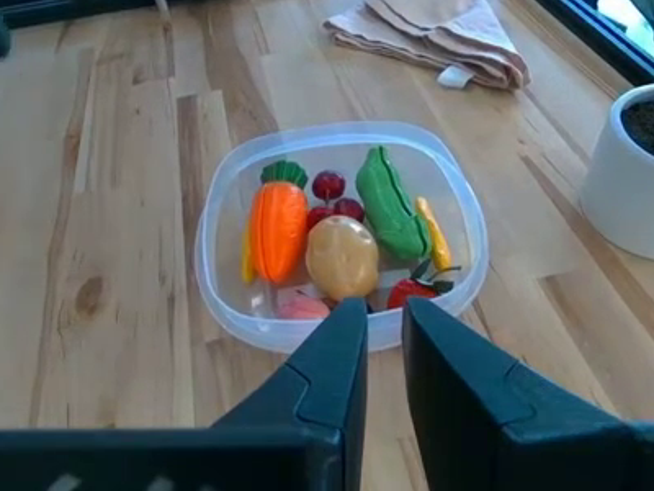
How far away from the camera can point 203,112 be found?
0.519m

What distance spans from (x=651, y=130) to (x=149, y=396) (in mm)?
366

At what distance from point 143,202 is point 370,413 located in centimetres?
25.7

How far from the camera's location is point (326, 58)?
570 mm

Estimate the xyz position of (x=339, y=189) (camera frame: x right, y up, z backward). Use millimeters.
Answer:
(9, 40, -378)

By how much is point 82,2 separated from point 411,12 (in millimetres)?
420

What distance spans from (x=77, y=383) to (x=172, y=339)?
0.061m

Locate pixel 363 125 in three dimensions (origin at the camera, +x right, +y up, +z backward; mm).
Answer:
(34, 111, -485)

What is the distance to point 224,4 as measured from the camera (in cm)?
67.5

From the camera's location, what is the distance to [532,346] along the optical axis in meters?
0.323

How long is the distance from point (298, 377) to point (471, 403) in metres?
0.022

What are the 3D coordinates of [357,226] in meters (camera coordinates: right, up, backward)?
(0.019, 0.012, -0.337)

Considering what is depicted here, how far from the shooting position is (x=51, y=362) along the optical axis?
0.342 meters

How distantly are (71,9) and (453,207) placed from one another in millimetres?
590

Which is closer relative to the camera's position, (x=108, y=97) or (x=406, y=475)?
(x=406, y=475)

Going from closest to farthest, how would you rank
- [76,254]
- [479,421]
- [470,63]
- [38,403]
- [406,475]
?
[479,421] → [406,475] → [38,403] → [76,254] → [470,63]

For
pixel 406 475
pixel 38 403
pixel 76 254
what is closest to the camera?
pixel 406 475

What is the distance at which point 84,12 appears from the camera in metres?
0.679

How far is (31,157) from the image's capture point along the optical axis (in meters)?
0.488

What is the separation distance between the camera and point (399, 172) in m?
0.374

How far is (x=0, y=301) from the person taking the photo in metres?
0.377

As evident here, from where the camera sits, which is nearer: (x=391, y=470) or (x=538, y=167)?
(x=391, y=470)
